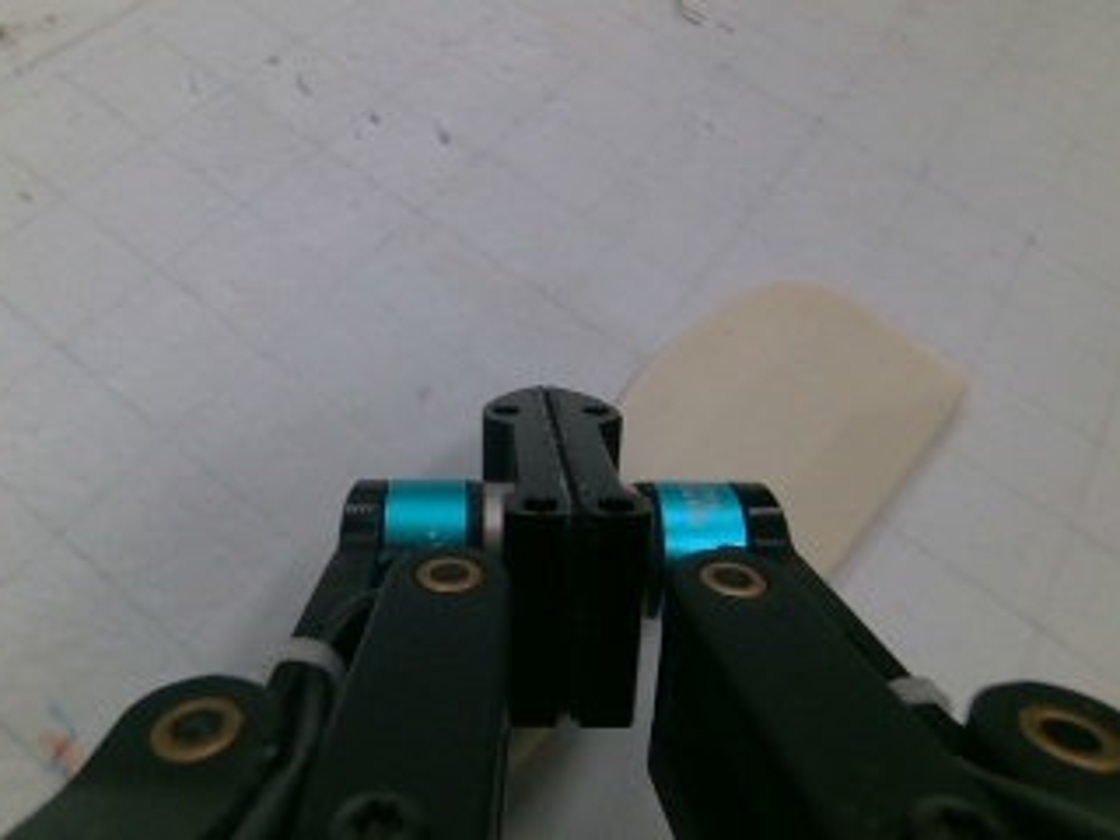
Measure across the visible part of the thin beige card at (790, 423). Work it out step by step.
Actual span: about 4.2 cm
Endpoints: (672, 344), (893, 491)
Span in the image = sqrt((893 - 672)^2 + (491 - 344)^2) = 265 px
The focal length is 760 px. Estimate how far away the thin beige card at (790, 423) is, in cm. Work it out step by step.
Distance = focal length * actual span / span in the image = 760 * 4.2 / 265 = 12.0 cm
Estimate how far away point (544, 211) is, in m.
0.142
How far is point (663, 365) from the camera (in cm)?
12.8
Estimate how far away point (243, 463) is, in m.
0.112
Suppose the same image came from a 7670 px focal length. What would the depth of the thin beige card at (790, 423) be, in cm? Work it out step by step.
Distance = focal length * actual span / span in the image = 7670 * 4.2 / 265 = 121.6 cm
